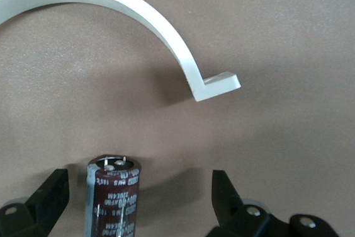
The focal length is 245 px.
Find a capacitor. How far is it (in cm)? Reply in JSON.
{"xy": [114, 199], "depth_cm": 12.6}
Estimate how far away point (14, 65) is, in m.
0.15
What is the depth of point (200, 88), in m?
0.13
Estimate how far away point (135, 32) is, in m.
0.15
